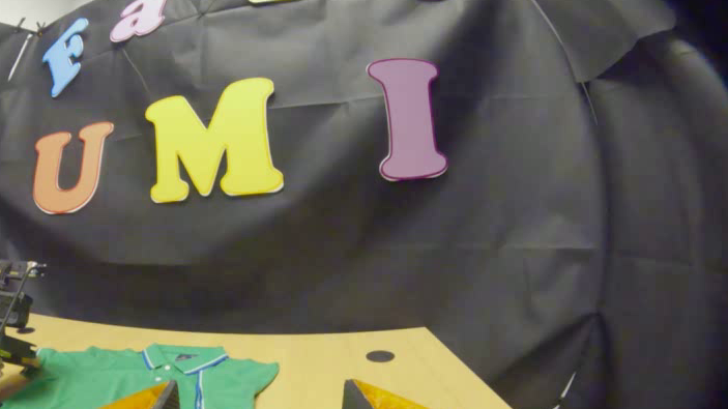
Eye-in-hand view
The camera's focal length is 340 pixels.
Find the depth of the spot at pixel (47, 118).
Approx. 67.6 cm.
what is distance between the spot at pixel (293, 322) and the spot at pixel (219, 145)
Approx. 50.7 cm.
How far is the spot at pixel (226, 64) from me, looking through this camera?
Approx. 72.4 cm.
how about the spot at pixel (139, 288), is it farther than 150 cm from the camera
No.
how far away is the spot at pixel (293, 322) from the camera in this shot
Approx. 71.1 cm.
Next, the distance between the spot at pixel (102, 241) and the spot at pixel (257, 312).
Approx. 47.6 cm.
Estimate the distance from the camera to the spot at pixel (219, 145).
Approx. 70.9 cm.
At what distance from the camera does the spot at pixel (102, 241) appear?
Approx. 65.9 cm.
